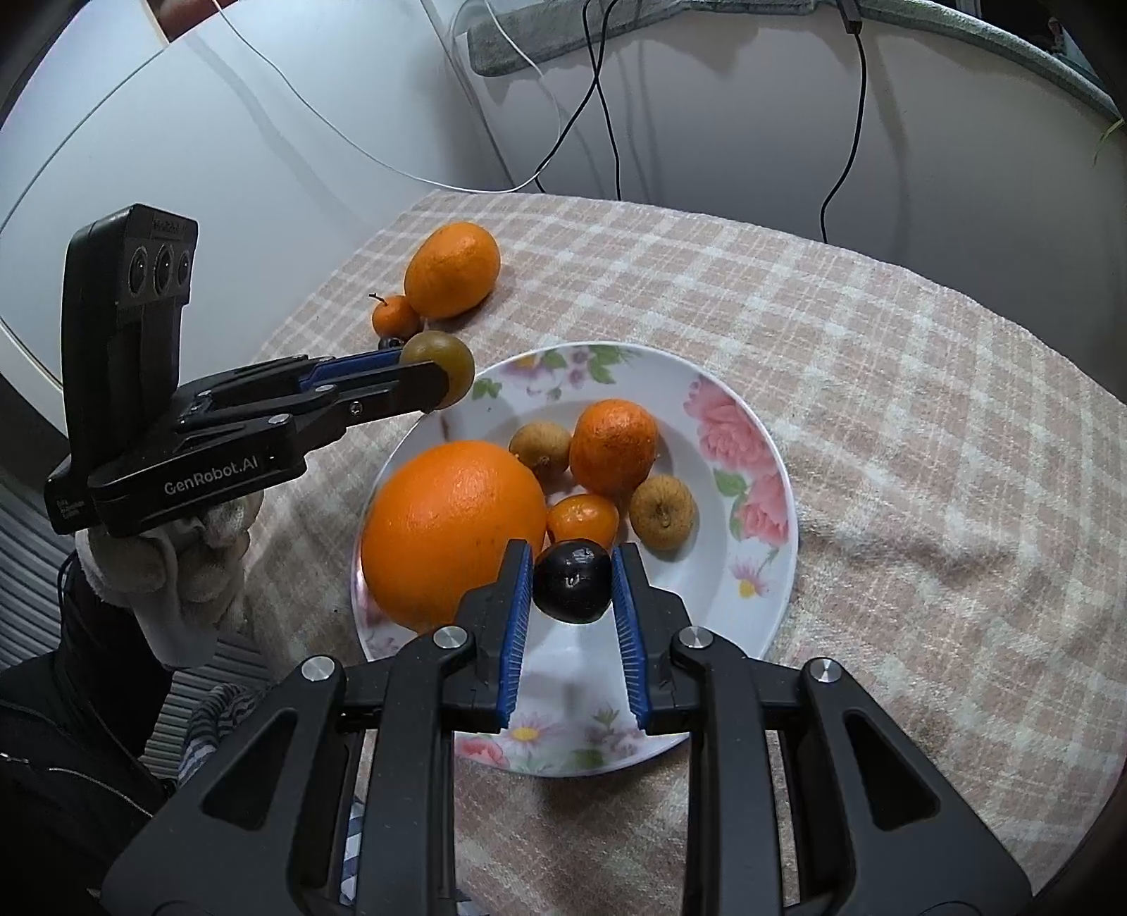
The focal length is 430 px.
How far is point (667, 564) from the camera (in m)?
0.160
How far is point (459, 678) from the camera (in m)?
0.070
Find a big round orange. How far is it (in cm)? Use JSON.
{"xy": [444, 520], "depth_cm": 13.0}
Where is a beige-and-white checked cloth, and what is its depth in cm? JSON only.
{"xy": [909, 481], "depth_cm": 14.8}
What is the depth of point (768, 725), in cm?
6.2
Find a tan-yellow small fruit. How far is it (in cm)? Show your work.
Position in the image: (663, 506)
Endpoints: (643, 482), (683, 543)
Span in pixels = √((683 − 643)² + (543 − 482)²) = 73 px
True span ≈ 2.7 cm
Depth = focal length × true span ÷ span in pixels = 430 × 2.7 ÷ 73 = 15.9 cm
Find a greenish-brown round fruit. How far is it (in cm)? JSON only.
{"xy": [444, 348], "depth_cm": 16.6}
